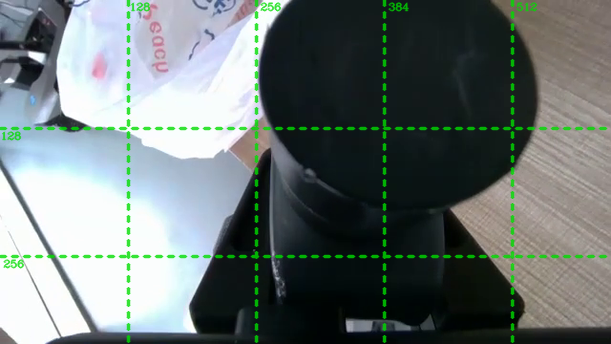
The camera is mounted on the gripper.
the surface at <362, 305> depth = 2.8 in
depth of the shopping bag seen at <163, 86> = 9.9 in
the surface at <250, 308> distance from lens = 2.6 in
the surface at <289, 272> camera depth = 2.7 in
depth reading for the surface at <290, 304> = 2.7 in
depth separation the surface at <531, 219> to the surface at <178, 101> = 1.7 in
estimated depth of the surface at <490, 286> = 3.0 in
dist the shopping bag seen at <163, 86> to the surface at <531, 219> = 11.7 in
